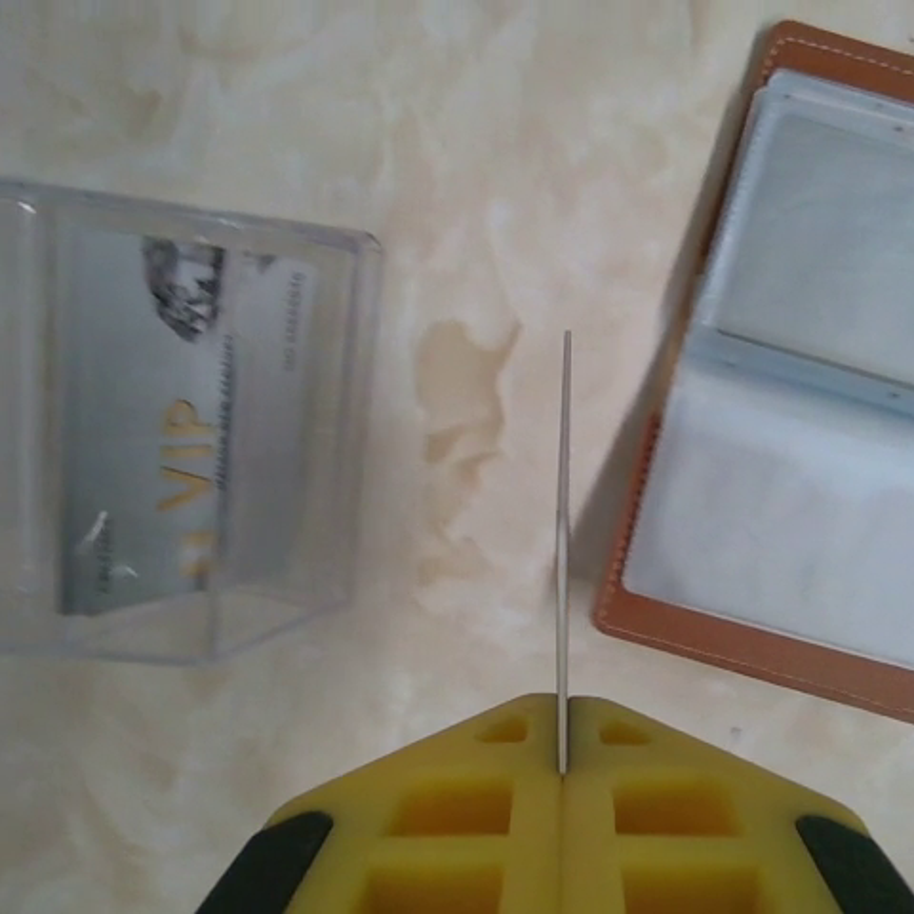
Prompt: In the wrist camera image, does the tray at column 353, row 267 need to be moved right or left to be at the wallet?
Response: right

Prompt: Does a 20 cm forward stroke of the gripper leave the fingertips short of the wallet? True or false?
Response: false

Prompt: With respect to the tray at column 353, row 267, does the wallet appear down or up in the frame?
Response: down

